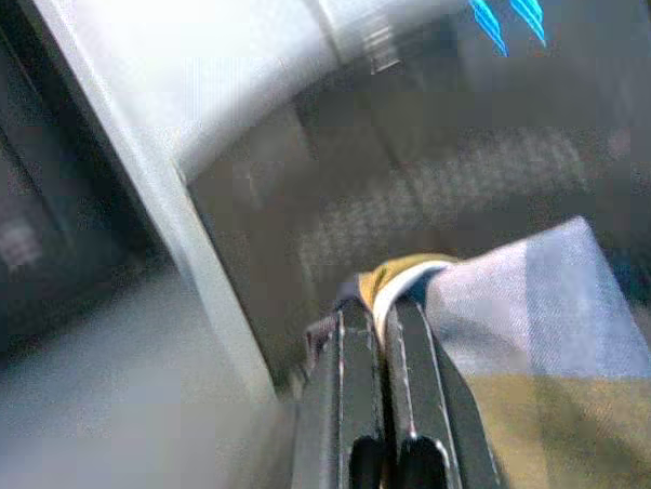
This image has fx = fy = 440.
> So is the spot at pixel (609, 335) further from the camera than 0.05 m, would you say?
Yes.
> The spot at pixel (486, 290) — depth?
0.100 m or so.
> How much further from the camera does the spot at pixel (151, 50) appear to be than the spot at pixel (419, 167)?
0.082 m, approximately.
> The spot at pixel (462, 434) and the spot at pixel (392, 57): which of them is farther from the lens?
The spot at pixel (392, 57) is more distant.
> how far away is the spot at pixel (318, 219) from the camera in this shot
Looks like 0.409 m.
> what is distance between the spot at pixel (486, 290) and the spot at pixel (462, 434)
They're about 0.041 m apart.
